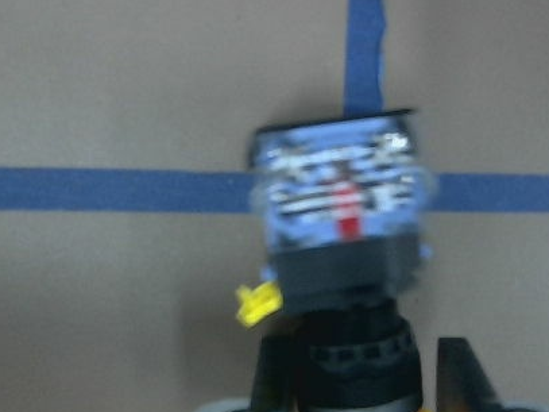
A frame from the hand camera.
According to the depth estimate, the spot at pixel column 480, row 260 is 16.2 cm from the camera.
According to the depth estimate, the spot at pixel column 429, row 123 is 15.6 cm from the camera.
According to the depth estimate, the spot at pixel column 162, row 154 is 15.2 cm from the camera.
